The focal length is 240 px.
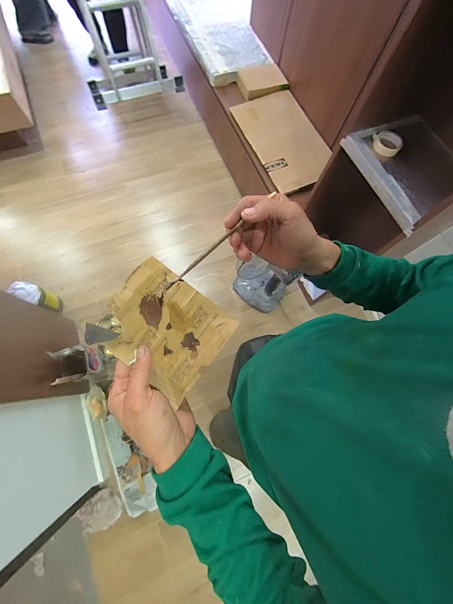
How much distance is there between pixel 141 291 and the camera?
0.284 m

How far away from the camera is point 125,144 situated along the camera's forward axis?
1.820m

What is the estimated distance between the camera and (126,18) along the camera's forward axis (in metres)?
1.686

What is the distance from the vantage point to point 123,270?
4.879 feet

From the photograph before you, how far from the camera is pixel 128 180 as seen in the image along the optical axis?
1.708 metres

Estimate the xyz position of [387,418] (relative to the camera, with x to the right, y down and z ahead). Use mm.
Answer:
(143, 103, 213)

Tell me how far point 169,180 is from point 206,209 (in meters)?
0.353

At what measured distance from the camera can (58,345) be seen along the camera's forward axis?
108.8 cm

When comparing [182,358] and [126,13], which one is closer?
[182,358]

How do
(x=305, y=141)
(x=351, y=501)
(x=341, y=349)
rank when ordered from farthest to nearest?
1. (x=305, y=141)
2. (x=341, y=349)
3. (x=351, y=501)

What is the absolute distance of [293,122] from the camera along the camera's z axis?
1417 millimetres

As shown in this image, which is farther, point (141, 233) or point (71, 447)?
point (141, 233)

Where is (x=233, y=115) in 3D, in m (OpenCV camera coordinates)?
(0.042, -1.089, 1.395)

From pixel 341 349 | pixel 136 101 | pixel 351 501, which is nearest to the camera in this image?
pixel 351 501

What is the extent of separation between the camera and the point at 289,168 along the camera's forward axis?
4.347 feet

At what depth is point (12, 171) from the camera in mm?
1640

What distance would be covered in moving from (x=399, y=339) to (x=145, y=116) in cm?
234.6

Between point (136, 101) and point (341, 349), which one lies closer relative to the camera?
point (341, 349)

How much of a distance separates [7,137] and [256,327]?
2.034 m

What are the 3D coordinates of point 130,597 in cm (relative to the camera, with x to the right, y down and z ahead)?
(-41.1, 126.7, 102.6)

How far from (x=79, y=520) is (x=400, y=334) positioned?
1584mm

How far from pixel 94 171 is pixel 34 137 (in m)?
0.444

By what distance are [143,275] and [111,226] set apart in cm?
152.6
